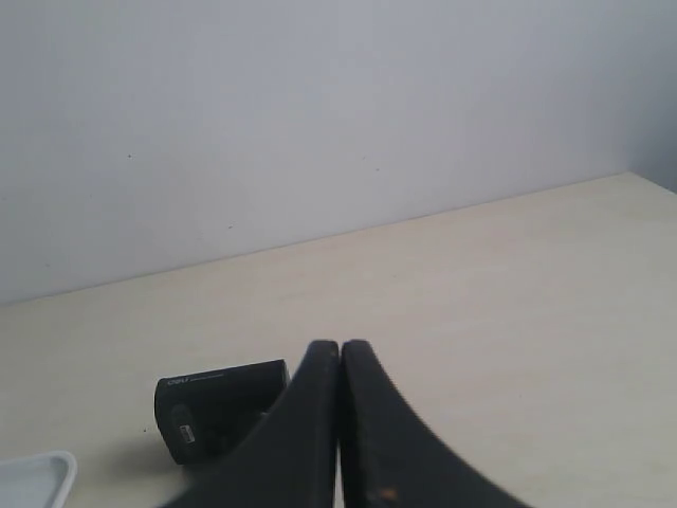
Tell me the sideways offset of the tray at pixel <35, 477> relative to the end effector. Answer: 23.2 cm to the left
What's the approach distance from the fingertips to the tray at pixel <35, 477>? Answer: 21.6 cm
